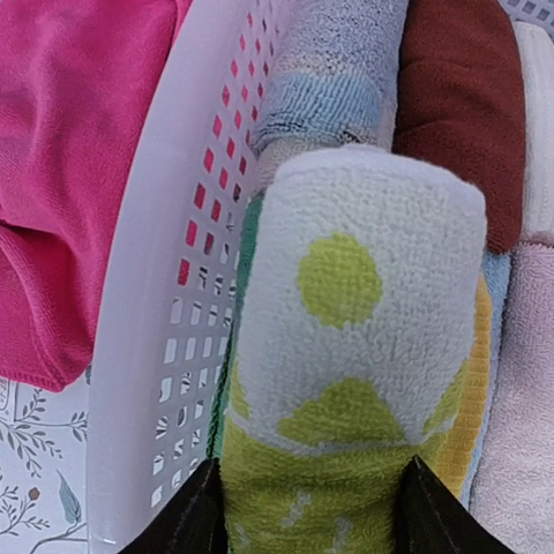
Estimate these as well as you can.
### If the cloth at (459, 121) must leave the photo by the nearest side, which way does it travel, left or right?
right

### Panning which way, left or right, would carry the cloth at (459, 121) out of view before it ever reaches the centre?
left

